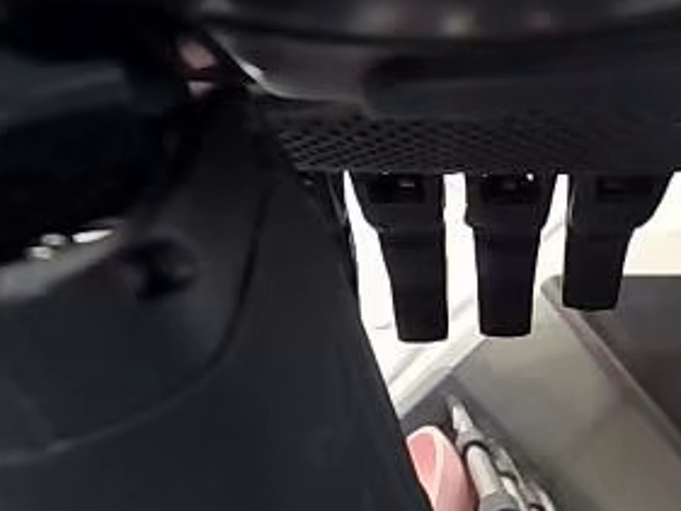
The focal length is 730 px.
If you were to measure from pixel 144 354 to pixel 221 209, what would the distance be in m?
0.012

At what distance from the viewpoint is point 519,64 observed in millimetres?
59

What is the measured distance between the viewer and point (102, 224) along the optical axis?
0.194 ft

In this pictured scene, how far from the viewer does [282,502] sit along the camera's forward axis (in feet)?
0.207

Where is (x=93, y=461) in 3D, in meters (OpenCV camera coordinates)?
(-0.018, 0.015, 0.058)

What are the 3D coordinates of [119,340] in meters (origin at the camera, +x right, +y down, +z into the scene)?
(-0.015, 0.006, 0.055)

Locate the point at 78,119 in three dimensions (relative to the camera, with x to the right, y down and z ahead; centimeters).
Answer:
(-1.8, -1.0, 5.7)

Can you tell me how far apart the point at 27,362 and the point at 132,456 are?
0.40 inches

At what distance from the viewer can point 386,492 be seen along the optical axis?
7.2 cm

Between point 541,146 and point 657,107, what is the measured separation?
23 millimetres

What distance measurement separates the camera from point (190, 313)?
2.23 inches

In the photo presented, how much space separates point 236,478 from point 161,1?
37 millimetres

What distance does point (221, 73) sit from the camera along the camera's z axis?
0.205 feet

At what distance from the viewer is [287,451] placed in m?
0.063

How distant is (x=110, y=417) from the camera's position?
0.187 ft

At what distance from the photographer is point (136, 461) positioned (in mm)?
58
